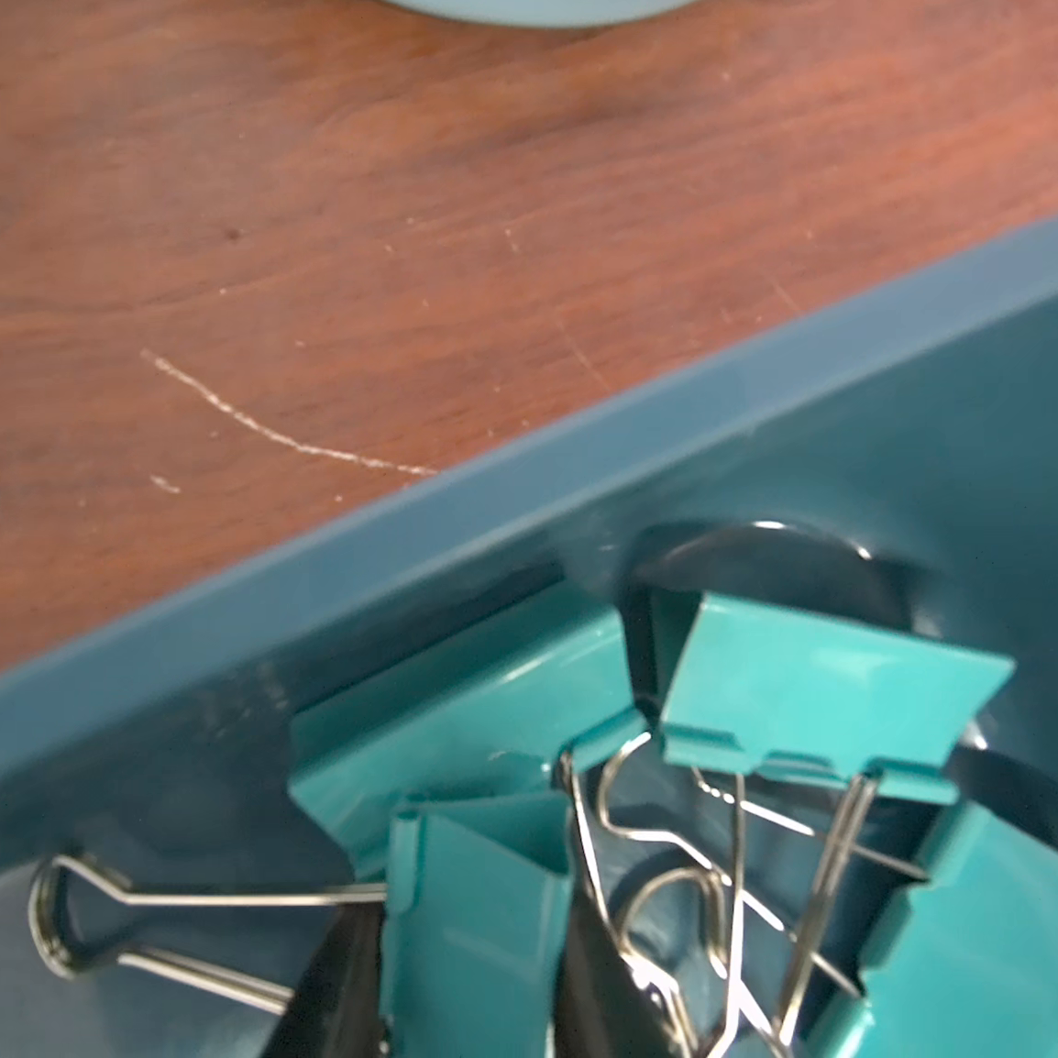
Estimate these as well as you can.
In a Ken Burns effect going from the blue clip seen at (800, 697) to the teal clip seen at (477, 857), does the view drift right or left? -> left
If the robot visits the blue clip seen at (800, 697) first and then the teal clip seen at (477, 857), which way does it travel between them, right or left? -> left
If a scanner read this picture from top to bottom, which of the teal clip seen at (477, 857) or the blue clip seen at (800, 697) would get scanned first? -> the blue clip
